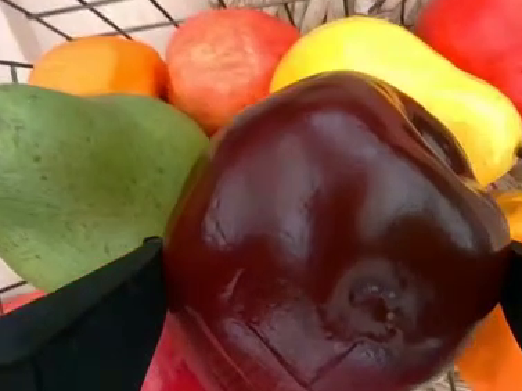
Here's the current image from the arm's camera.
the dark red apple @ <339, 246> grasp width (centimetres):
7.0
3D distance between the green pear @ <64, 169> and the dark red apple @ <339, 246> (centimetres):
7.7
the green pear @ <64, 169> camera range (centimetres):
11.4
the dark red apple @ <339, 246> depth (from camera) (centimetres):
8.0
